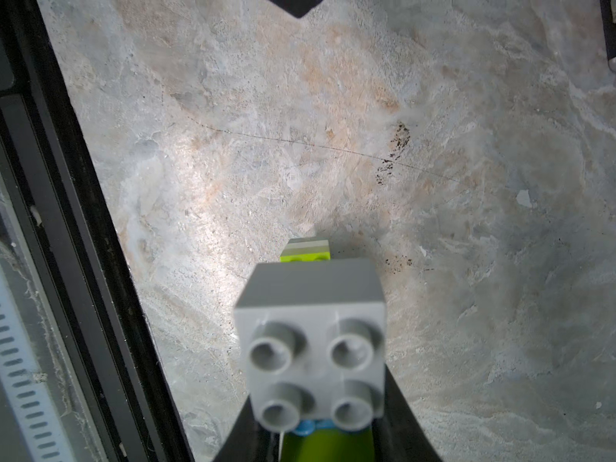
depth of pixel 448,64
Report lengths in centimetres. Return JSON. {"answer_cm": 23.1}
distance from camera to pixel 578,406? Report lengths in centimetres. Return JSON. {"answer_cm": 27.6}
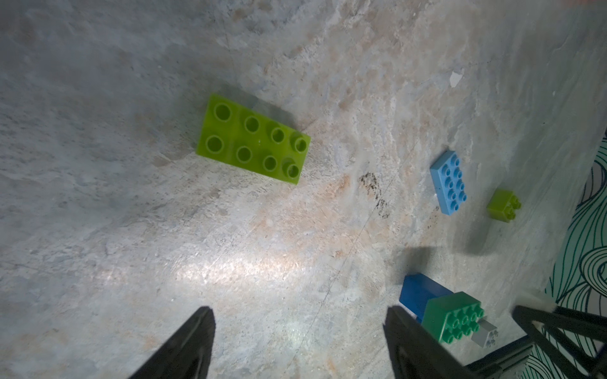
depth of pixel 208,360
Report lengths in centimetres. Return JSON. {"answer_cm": 8.8}
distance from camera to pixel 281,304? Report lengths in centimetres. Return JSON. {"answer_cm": 18.3}
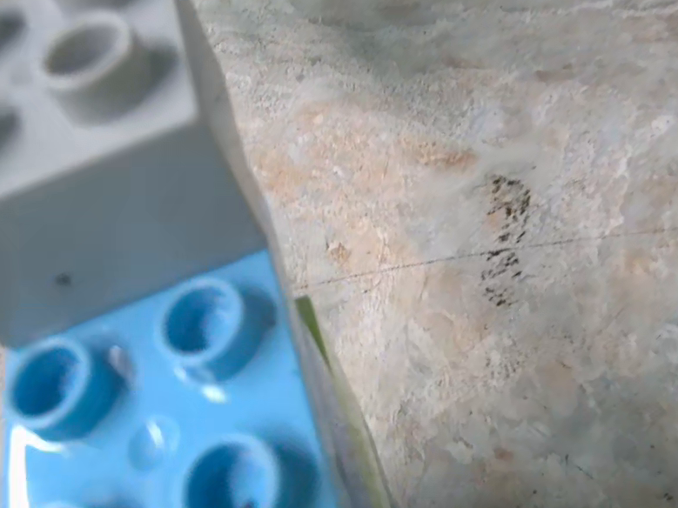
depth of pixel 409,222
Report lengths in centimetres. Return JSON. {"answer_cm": 23.1}
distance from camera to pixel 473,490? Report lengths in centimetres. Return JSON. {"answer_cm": 16.9}
